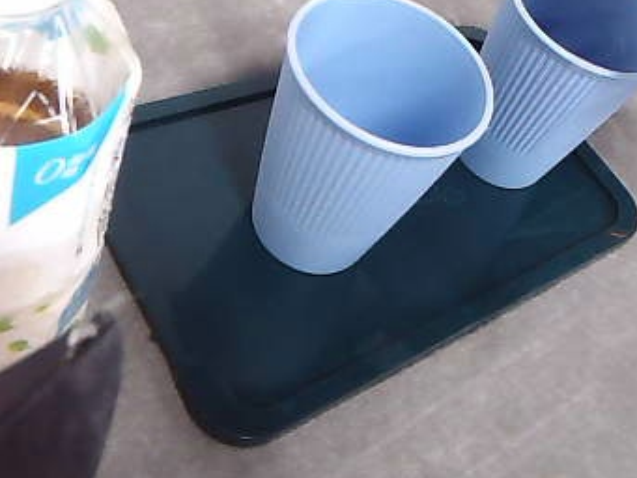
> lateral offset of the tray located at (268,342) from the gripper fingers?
Left by 5.6 cm
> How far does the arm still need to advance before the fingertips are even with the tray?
19.1 cm
